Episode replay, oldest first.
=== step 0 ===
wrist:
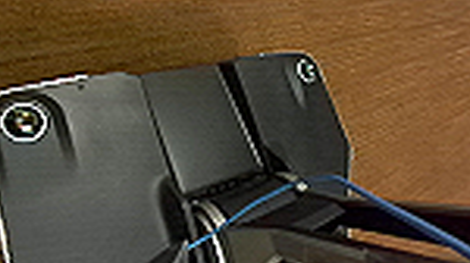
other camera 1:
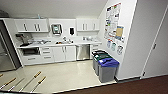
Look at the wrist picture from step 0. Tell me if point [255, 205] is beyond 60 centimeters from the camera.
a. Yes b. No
b.
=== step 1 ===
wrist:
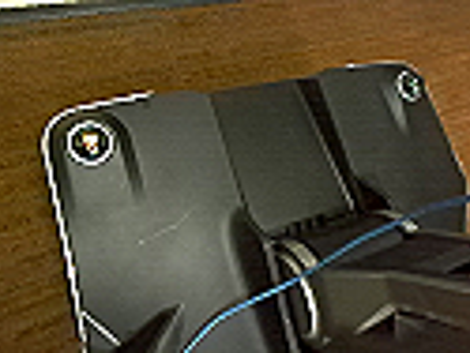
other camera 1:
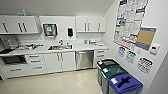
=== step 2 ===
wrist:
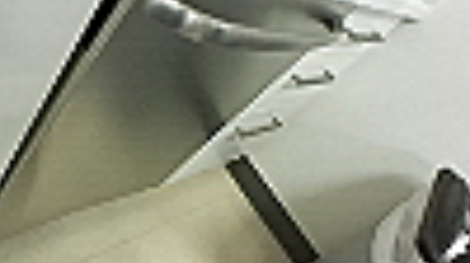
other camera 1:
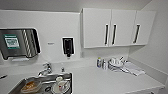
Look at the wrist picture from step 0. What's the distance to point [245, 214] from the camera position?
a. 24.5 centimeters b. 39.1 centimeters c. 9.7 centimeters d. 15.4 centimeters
b.
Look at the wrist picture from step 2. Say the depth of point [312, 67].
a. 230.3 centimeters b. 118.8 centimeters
b.
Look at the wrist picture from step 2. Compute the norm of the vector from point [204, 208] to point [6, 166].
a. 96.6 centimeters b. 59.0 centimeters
a.
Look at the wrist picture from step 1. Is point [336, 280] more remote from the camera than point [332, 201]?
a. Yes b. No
b.
